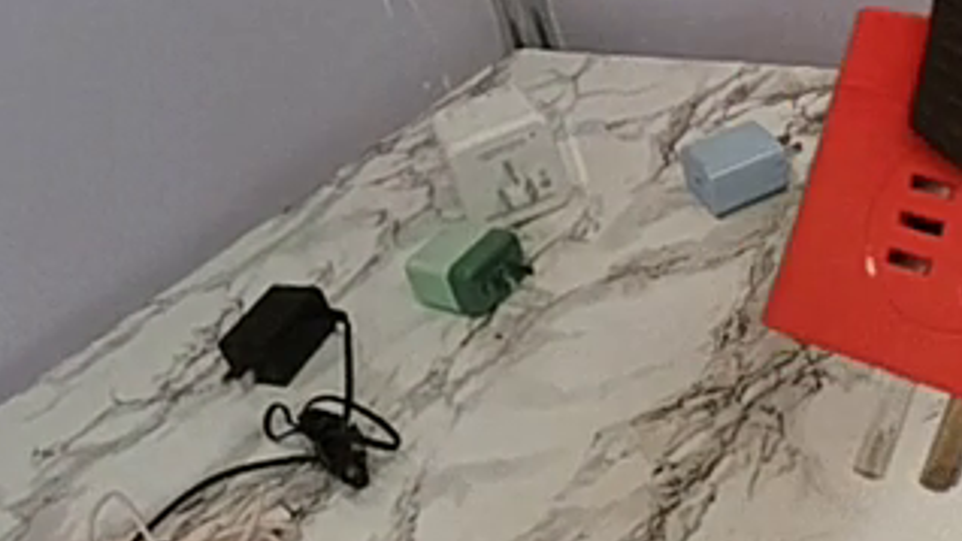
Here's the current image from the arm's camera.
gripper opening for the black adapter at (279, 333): 1.5 inches
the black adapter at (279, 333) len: 2.4 inches
